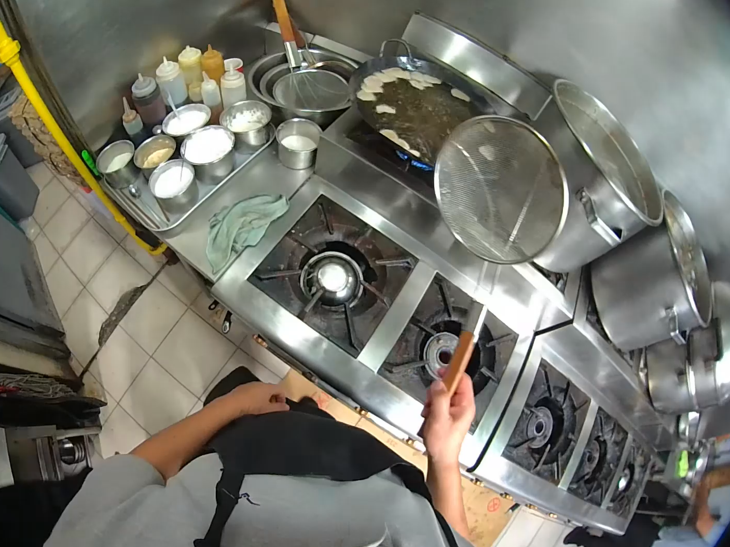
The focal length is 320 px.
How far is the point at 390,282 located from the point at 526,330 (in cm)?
42.6

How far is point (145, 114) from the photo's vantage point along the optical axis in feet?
2.027

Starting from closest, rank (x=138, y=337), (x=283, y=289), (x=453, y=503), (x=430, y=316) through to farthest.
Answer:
(x=453, y=503)
(x=283, y=289)
(x=430, y=316)
(x=138, y=337)

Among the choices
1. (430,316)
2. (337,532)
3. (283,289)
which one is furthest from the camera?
(430,316)

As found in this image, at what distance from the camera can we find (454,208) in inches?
17.43

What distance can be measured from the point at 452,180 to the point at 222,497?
0.452m

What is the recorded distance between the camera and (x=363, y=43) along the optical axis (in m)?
0.888

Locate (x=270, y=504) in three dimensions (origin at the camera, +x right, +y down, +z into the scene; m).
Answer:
(-0.066, 0.184, 0.196)

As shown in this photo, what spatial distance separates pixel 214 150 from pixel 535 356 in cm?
100.6

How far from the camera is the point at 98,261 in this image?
3.959ft

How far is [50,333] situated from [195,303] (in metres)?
0.800

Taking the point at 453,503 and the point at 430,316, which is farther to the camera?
the point at 430,316

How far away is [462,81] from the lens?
746mm

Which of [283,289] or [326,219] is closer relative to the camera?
[283,289]

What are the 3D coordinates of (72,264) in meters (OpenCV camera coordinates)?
(-1.550, -0.042, 1.179)

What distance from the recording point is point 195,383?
116.7cm

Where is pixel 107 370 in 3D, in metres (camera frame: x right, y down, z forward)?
(-1.182, 0.475, 1.085)

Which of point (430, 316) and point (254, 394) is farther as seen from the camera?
point (430, 316)

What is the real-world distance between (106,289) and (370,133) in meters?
1.434

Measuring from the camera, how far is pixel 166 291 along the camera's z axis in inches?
50.59

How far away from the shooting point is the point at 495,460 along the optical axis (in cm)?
67.6

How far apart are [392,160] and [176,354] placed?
1207mm

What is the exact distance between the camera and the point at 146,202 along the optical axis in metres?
0.668
